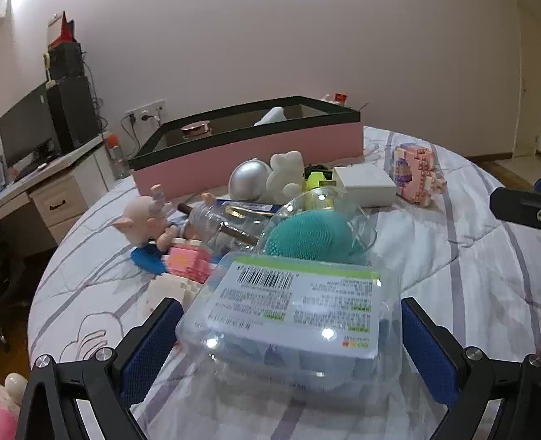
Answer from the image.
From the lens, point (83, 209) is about 36 inches away.
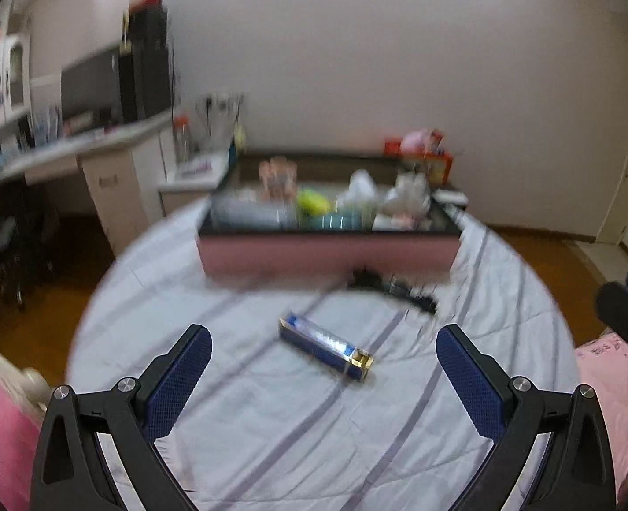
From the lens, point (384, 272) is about 11 inches away.
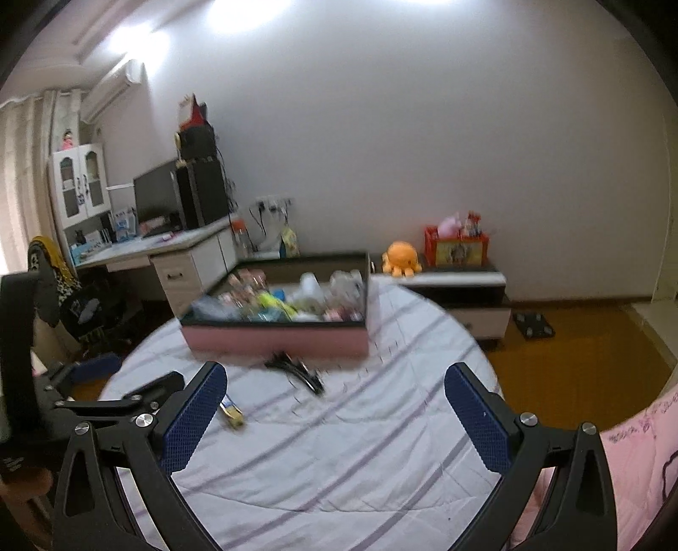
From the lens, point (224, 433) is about 9 inches away.
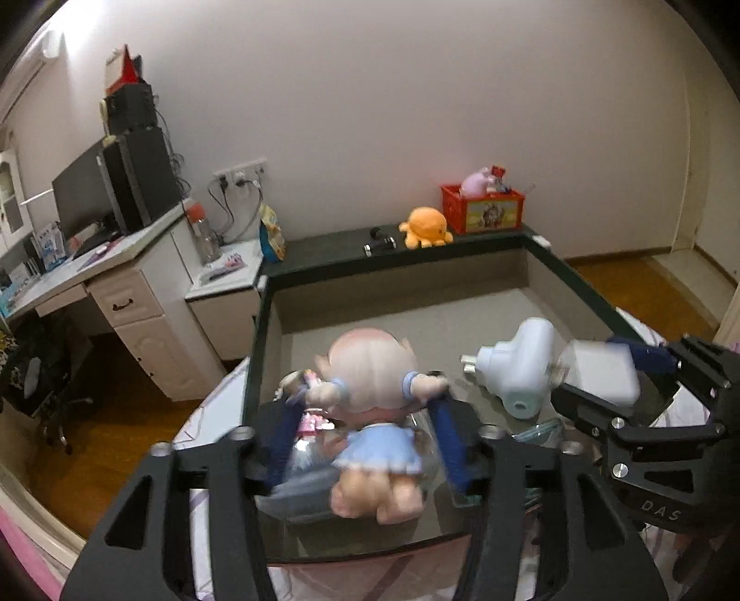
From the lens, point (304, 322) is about 11 inches away.
